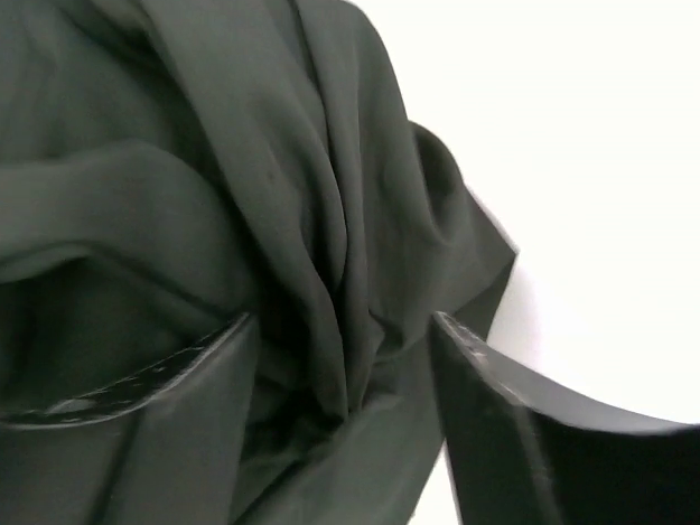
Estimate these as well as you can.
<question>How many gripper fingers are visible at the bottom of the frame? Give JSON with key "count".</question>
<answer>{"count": 2}</answer>
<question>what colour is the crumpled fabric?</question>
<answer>The fabric is a dark grey-green, close to black.</answer>
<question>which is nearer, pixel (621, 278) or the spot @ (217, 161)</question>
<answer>Should be the spot @ (217, 161).</answer>
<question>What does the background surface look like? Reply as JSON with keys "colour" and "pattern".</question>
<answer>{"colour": "white", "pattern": "plain"}</answer>
